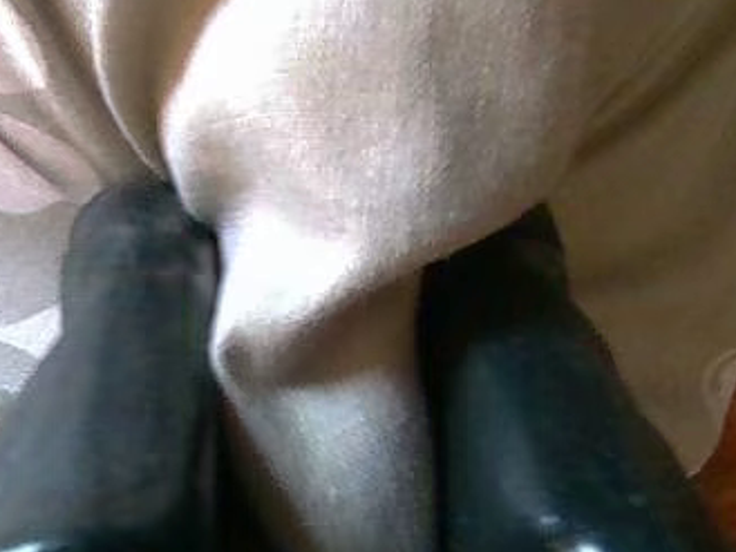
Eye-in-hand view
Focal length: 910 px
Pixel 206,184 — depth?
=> About 0.067 meters.
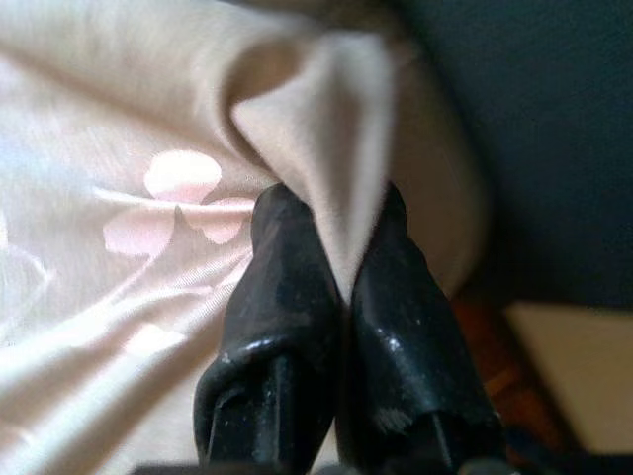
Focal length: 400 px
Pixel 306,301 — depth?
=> About 0.055 meters.
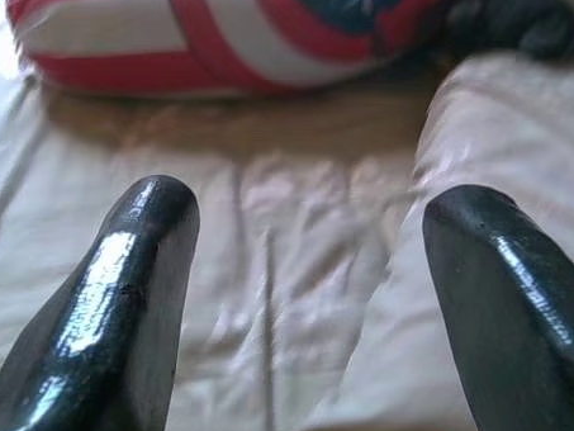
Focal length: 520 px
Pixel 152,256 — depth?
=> About 0.072 meters.
